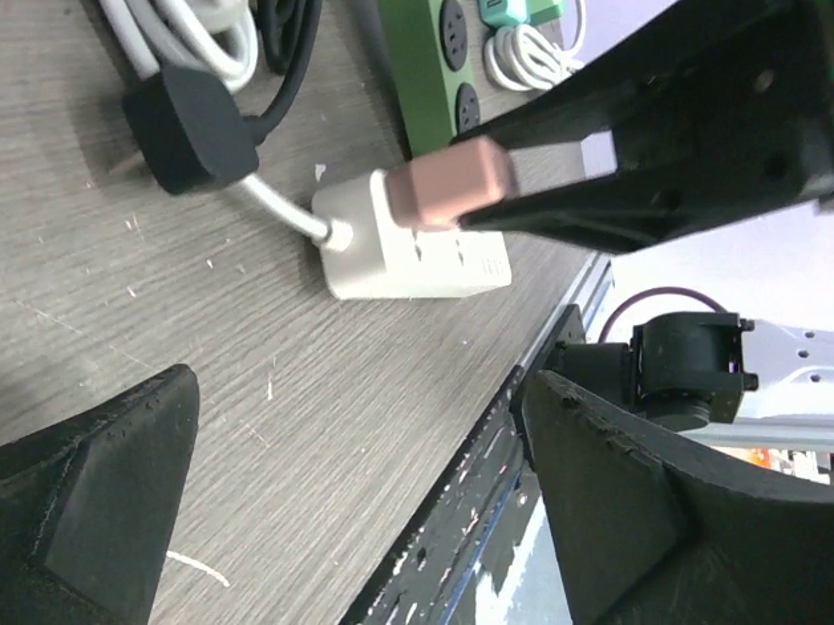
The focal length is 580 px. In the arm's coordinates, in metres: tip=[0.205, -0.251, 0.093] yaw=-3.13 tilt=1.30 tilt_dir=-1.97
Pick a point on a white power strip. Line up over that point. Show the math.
White power strip: pixel (400, 263)
Where the gripper would land: (168, 391)
Error right in the image ~ 0.073 m
Error up in the image ~ 0.055 m
Image right, in the arm's axes = (cos(yaw), sin(yaw)) = (cos(-3.13), sin(-3.13)) = (-1.000, -0.012)
Image up, in the arm's axes = (-sin(yaw), cos(yaw)) = (0.012, -1.000)
Move = error right * image right + error up * image up = 0.073 * (-1.000, -0.012) + 0.055 * (0.012, -1.000) = (-0.072, -0.056) m
New position = tip + move = (0.205, -0.251) + (-0.072, -0.056) = (0.133, -0.307) m
Length of the move = sqrt((-0.072)**2 + (-0.056)**2) = 0.091 m
Lined up to begin with (within 0.02 m)? 0.091 >= 0.02, so no
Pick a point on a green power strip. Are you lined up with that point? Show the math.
Green power strip: pixel (418, 13)
Where the gripper would land: (168, 391)
Error right in the image ~ 0.090 m
Error up in the image ~ 0.186 m
Image right, in the arm's axes = (cos(yaw), sin(yaw)) = (cos(-3.13), sin(-3.13)) = (-1.000, -0.012)
Image up, in the arm's axes = (-sin(yaw), cos(yaw)) = (0.012, -1.000)
Move = error right * image right + error up * image up = 0.090 * (-1.000, -0.012) + 0.186 * (0.012, -1.000) = (-0.088, -0.187) m
New position = tip + move = (0.205, -0.251) + (-0.088, -0.187) = (0.117, -0.438) m
Length of the move = sqrt((-0.088)**2 + (-0.187)**2) = 0.207 m
Lined up (within 0.02 m)? 0.207 >= 0.02, so no
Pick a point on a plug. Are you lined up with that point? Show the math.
Plug: pixel (189, 126)
Where the gripper would land: (168, 391)
Error right in the image ~ -0.032 m, ignoring height (the point only appears right of the landing spot because of the viewpoint)
Error up in the image ~ 0.068 m
Image right, in the arm's axes = (cos(yaw), sin(yaw)) = (cos(-3.13), sin(-3.13)) = (-1.000, -0.012)
Image up, in the arm's axes = (-sin(yaw), cos(yaw)) = (0.012, -1.000)
Move = error right * image right + error up * image up = -0.032 * (-1.000, -0.012) + 0.068 * (0.012, -1.000) = (0.033, -0.068) m
New position = tip + move = (0.205, -0.251) + (0.033, -0.068) = (0.238, -0.319) m
Length of the move = sqrt(0.033**2 + (-0.068)**2) = 0.076 m
Lined up (within 0.02 m)? 0.076 >= 0.02, so no
